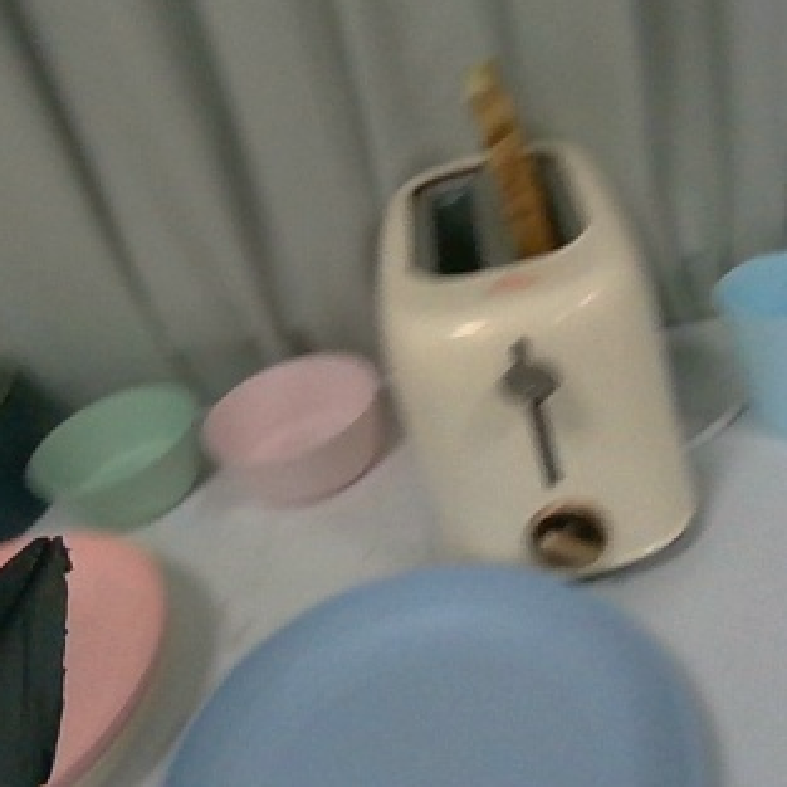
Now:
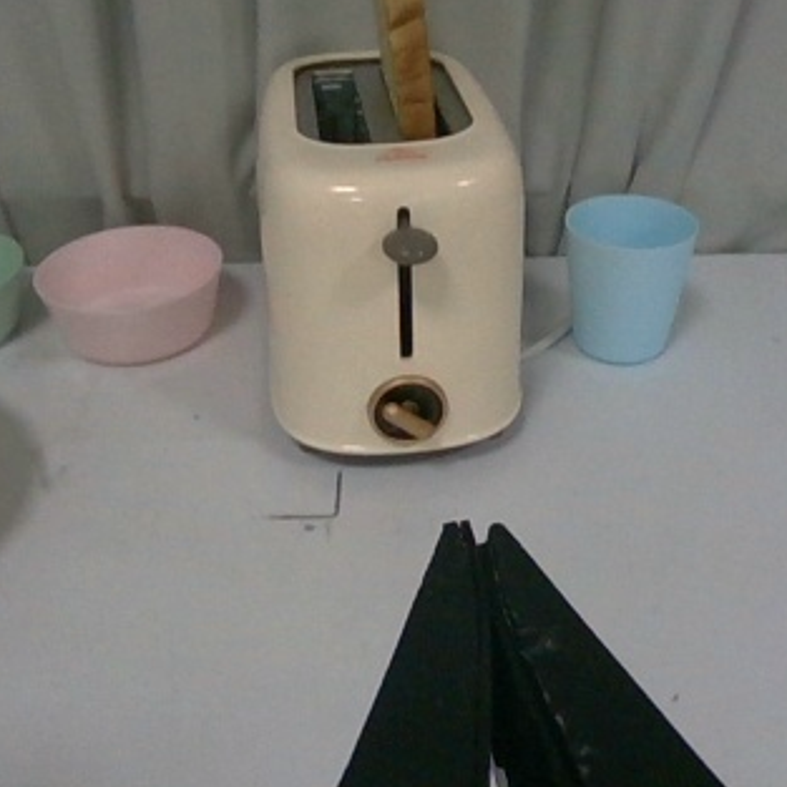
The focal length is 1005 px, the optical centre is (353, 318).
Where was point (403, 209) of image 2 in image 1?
[521, 341]
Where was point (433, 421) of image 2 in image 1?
[598, 541]
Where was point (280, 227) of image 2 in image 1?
[405, 374]
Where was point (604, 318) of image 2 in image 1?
[779, 390]
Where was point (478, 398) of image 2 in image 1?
[643, 510]
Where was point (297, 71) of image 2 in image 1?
[415, 192]
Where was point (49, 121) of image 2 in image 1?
[198, 275]
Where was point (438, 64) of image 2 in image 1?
[551, 158]
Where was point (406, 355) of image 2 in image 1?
[554, 483]
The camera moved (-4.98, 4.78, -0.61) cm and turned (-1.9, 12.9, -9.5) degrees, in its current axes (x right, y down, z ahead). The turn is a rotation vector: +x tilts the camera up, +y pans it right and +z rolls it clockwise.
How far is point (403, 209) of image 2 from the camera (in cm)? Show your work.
Same point in image 1: (521, 341)
Lens distortion: small
Corrected for the turn = (521, 341) rotated by (1.9, -12.9, 9.5) degrees = (291, 316)
Shift in x = 291 - 403 = -112 px
Pixels from centre = 291 - 353 = -62 px
Depth = (focal length × move right - pixels from centre × move ahead) / shift = (1005 × (-4.98) - (-62) × (-0.61)) / (-112) = (-5004.9 - 37.82) / (-112) = -5042.72 / (-112) = 45.0 cm
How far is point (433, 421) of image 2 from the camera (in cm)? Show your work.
Same point in image 1: (598, 541)
Lens distortion: small
Corrected for the turn = (598, 541) rotated by (1.9, -12.9, 9.5) degrees = (331, 519)
Shift in x = 331 - 433 = -102 px
Pixels from centre = 331 - 353 = -22 px
Depth = (focal length × move right - pixels from centre × move ahead) / shift = (1005 × (-4.98) - (-22) × (-0.61)) / (-102) = (-5004.9 - 13.42) / (-102) = -5018.32 / (-102) = 49.2 cm
